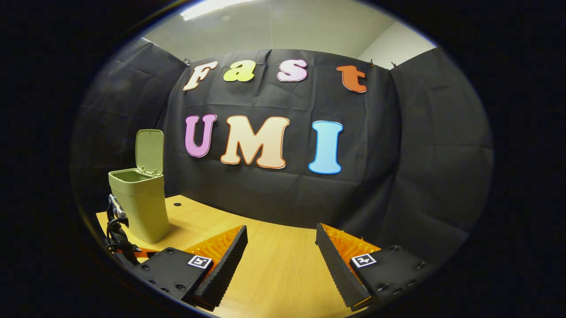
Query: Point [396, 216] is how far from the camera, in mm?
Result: 493 millimeters.
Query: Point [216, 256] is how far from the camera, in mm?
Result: 77 millimeters.
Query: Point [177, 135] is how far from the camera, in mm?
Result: 788 millimeters.
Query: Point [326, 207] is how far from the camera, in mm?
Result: 670 millimeters.
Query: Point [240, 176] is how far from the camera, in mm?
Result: 734 millimeters.
